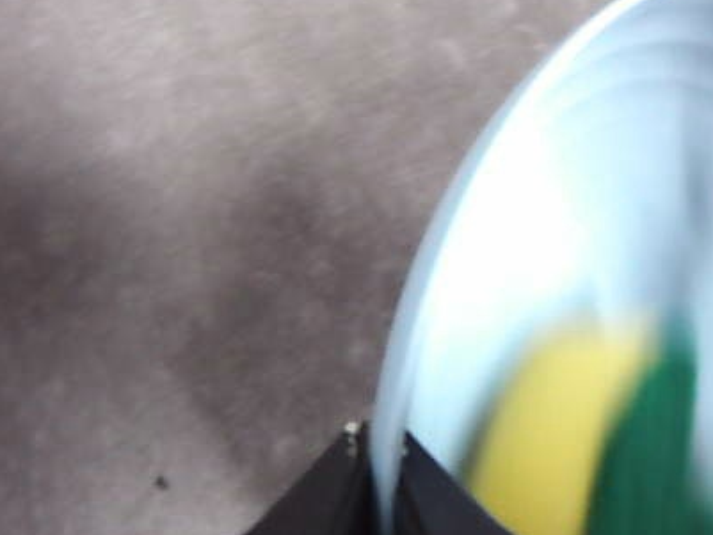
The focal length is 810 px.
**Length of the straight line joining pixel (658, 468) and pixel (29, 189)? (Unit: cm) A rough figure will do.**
19 centimetres

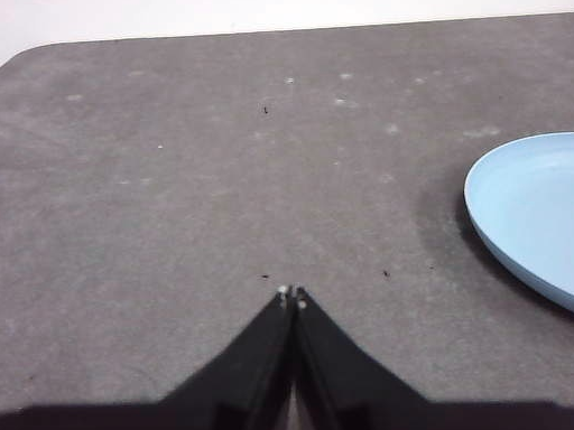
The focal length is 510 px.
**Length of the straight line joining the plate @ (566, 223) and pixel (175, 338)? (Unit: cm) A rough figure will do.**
25 centimetres

